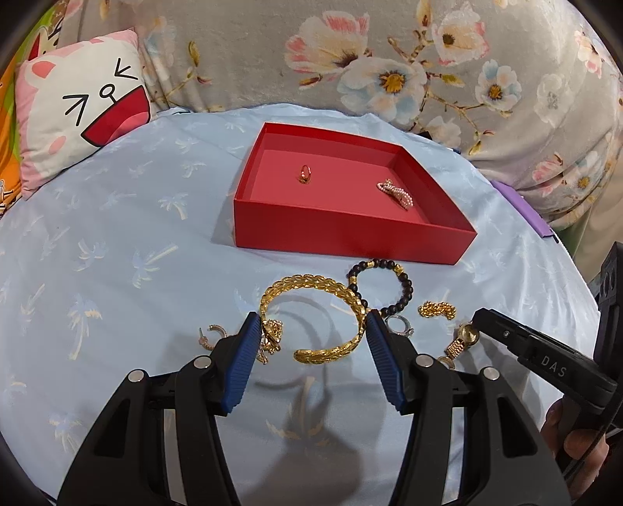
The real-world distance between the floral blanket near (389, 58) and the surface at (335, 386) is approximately 61.6 centimetres.
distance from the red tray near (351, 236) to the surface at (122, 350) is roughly 20.1 centimetres
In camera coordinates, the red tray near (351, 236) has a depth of 20.2 centimetres.
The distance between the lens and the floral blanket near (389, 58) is 39.6 centimetres.
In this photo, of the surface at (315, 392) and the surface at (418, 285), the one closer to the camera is the surface at (315, 392).
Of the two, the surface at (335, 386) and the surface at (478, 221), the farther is the surface at (478, 221).
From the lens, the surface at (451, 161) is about 47.7 centimetres away.
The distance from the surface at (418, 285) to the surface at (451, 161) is 43.4 centimetres.
